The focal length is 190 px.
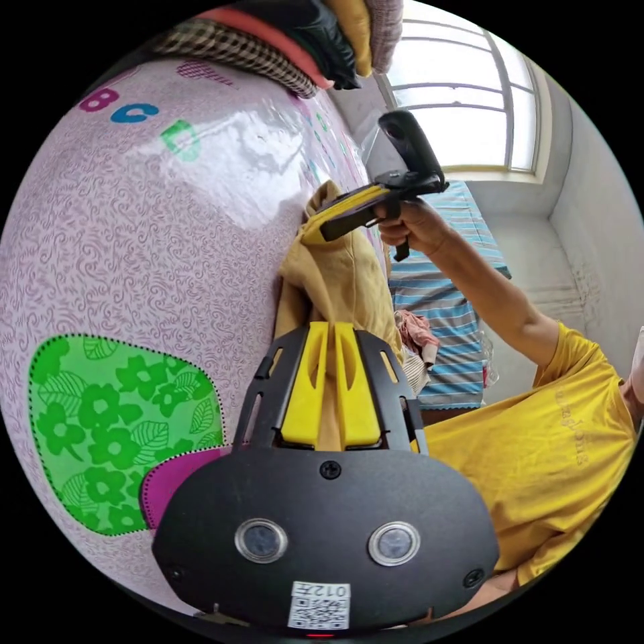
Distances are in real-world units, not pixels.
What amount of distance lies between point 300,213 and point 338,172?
0.523 metres

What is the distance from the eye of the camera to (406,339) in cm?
120.0

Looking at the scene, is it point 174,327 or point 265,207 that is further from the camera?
point 265,207

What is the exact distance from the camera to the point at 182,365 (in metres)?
0.114

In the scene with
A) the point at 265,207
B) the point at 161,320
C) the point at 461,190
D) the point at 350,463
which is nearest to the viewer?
the point at 350,463

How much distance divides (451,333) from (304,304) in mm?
1593

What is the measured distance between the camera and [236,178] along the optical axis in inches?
6.54

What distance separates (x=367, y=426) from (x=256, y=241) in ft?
0.719

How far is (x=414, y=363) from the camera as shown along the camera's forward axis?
1.040 meters

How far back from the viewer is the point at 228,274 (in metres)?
0.163

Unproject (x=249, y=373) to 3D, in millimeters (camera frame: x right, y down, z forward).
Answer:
(-75, 45, 173)

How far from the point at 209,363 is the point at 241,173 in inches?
8.81

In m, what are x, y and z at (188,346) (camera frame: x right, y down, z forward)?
(-0.105, 0.014, 0.121)

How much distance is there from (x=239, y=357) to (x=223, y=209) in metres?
0.152

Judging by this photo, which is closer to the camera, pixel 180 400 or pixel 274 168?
pixel 180 400

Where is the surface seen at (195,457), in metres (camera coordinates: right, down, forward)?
(-0.101, 0.100, 0.104)

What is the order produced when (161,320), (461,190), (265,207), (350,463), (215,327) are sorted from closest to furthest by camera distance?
(350,463)
(161,320)
(215,327)
(265,207)
(461,190)

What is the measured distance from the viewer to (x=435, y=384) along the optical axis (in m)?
1.360

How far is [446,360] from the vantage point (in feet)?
4.471

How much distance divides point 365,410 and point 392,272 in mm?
1755

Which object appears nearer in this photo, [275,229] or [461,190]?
[275,229]

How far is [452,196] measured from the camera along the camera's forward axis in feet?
5.028

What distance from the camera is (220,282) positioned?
6.06 inches
